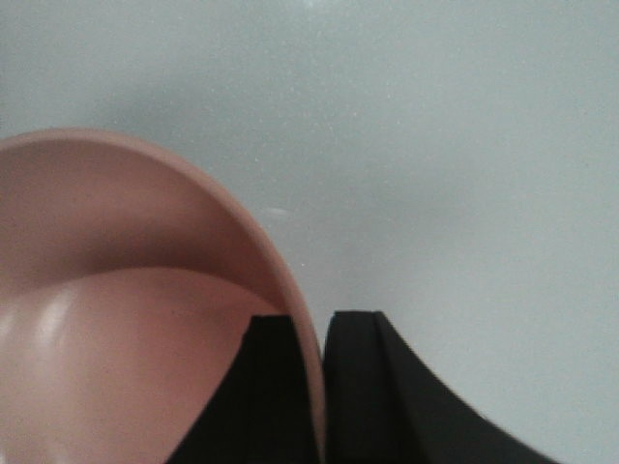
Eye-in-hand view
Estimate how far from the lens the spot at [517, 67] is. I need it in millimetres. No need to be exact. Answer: 227
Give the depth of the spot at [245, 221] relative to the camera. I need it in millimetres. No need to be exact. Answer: 186
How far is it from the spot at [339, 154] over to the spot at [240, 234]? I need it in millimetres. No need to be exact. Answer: 81
